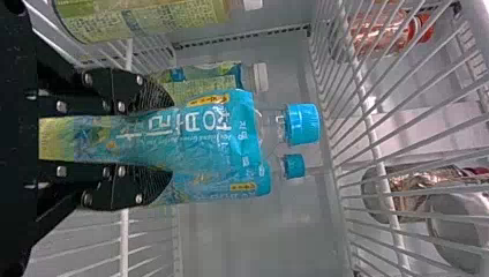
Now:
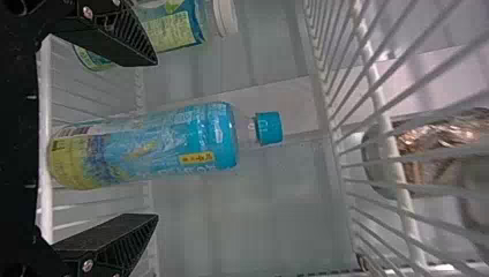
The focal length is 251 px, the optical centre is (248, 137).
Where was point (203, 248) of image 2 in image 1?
[221, 265]
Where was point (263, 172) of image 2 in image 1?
[275, 199]
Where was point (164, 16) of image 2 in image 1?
[216, 77]
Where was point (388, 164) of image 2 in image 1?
[382, 197]
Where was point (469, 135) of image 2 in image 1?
[435, 179]
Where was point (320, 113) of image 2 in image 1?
[323, 153]
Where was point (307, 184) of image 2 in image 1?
[312, 211]
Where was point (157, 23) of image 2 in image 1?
[210, 81]
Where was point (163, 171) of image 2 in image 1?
[215, 195]
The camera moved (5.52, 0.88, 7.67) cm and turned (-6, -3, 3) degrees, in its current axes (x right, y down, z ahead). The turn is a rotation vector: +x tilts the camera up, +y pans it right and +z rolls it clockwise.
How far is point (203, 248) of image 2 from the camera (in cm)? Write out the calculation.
Match in image 1: (221, 265)
Lens distortion: small
Corrected for the turn = (221, 265) rotated by (6, 3, -3) degrees = (241, 234)
Parallax in x = 241 - 203 = 38 px
Pixels from centre = 241 - 248 = -7 px
Depth = (focal length * move right - pixels from centre * move ahead) / parallax = (251 * 5.52 - (-7) * 7.67) / 38 = (1385.52 - (-53.69)) / 38 = 1439.21 / 38 = 37.9 cm
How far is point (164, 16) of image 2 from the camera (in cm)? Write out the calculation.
Match in image 1: (216, 77)
Lens distortion: small
Corrected for the turn = (216, 77) rotated by (6, 3, -3) degrees = (225, 50)
Parallax in x = 225 - 164 = 61 px
Pixels from centre = 225 - 248 = -23 px
Depth = (focal length * move right - pixels from centre * move ahead) / parallax = (251 * 5.52 - (-23) * 7.67) / 61 = (1385.52 - (-176.41)) / 61 = 1561.93 / 61 = 25.6 cm
